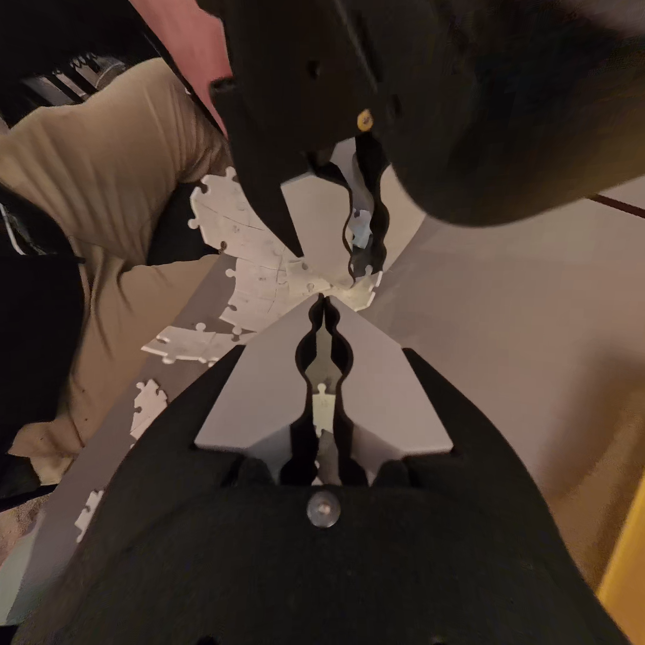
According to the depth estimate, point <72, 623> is 38mm from the camera.
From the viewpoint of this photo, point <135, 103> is 431mm away.
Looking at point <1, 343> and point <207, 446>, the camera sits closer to point <207, 446>.
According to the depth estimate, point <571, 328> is 146mm from the camera.
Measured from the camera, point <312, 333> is 105mm away.
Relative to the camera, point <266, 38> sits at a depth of 67mm.
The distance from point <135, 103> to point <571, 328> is 626mm.
